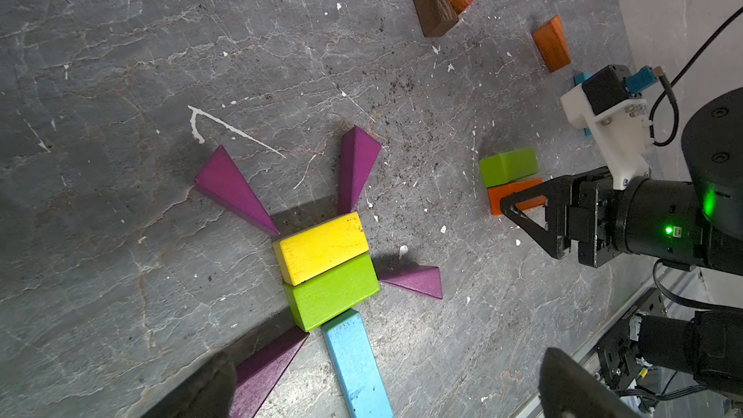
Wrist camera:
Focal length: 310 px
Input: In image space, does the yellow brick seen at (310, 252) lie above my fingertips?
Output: Yes.
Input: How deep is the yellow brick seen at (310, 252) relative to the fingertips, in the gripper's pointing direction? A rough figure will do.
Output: 11cm.
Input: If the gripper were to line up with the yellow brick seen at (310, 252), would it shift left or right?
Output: Left.
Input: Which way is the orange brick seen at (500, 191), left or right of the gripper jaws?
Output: Right.
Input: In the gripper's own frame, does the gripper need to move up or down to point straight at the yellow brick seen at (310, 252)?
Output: Down.
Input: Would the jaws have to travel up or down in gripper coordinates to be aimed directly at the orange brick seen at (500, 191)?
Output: Down.
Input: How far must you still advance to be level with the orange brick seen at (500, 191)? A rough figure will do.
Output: 24cm.
